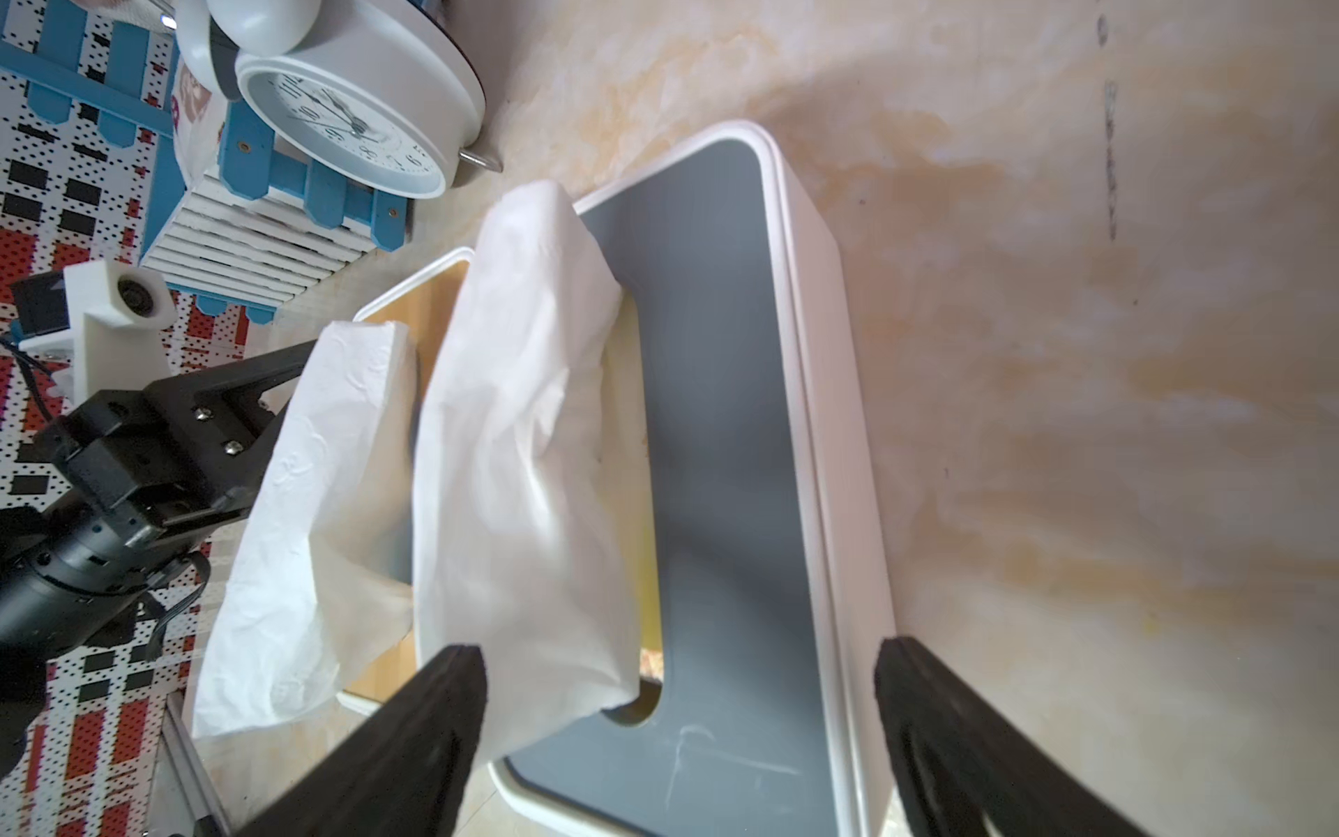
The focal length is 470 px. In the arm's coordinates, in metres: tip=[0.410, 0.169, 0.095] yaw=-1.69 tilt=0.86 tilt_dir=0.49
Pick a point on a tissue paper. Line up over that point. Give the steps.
Tissue paper: at (518, 518)
Spot straight below the gripper: (719, 658)
Error right in the picture ≈ -0.032 m
Error up in the picture ≈ 0.029 m
Picture right, in the arm's axes = (cos(yaw), sin(yaw)) = (cos(-1.69), sin(-1.69)) = (-0.119, -0.993)
Picture up, in the arm's axes = (-sin(yaw), cos(yaw)) = (0.993, -0.119)
Move = error right * picture right + error up * picture up = -0.032 * (-0.119, -0.993) + 0.029 * (0.993, -0.119) = (0.033, 0.028) m
Target = tip + move = (0.410, 0.169) + (0.033, 0.028) = (0.443, 0.197) m
Distance to move = sqrt(0.033^2 + 0.028^2) = 0.043 m
Lined up before moving (within 0.02 m)? 0.043 >= 0.02, so no
